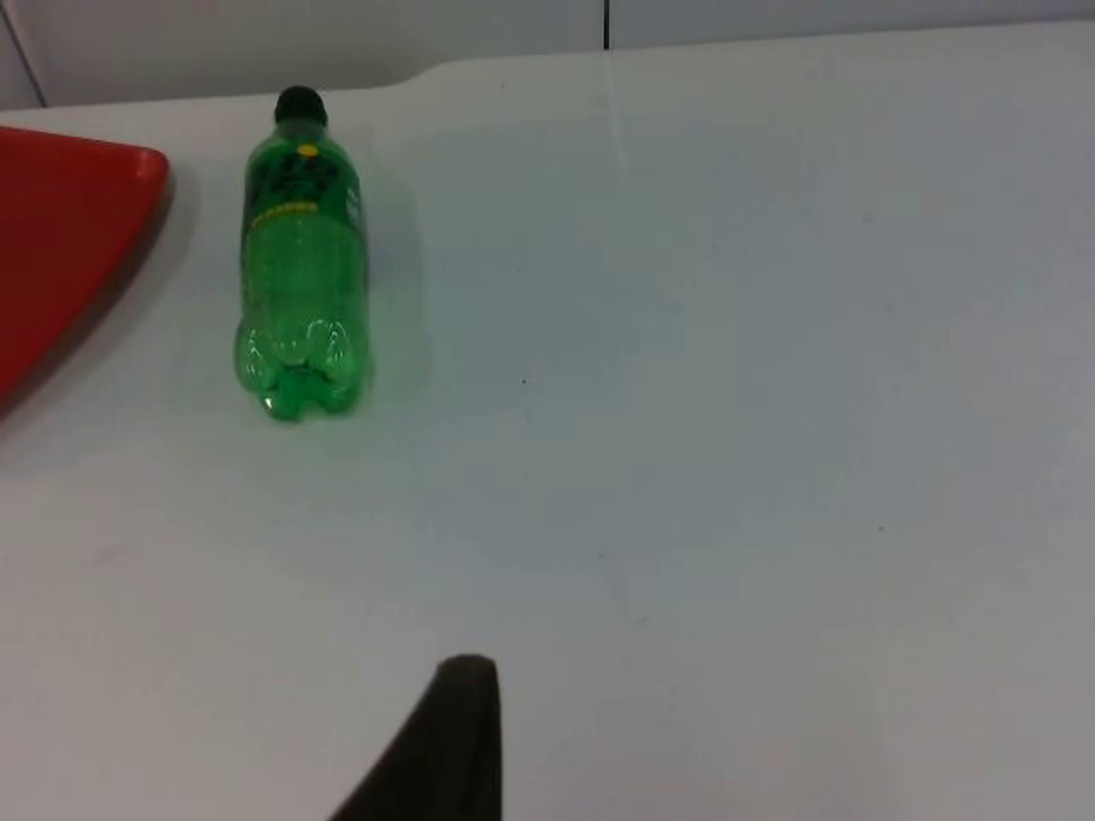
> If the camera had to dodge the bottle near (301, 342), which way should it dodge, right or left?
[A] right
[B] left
[A] right
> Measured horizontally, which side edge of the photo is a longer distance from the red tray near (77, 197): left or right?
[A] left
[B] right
[B] right
